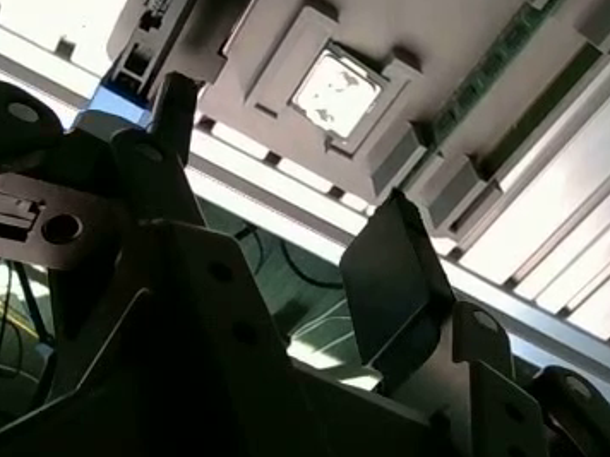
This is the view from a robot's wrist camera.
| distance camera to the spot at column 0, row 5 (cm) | 31.3 |
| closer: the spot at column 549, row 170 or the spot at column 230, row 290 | spot at column 230, row 290 |
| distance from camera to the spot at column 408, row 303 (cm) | 13.4 |
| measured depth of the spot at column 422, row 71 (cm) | 32.8 |
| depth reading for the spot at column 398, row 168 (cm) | 33.3 |
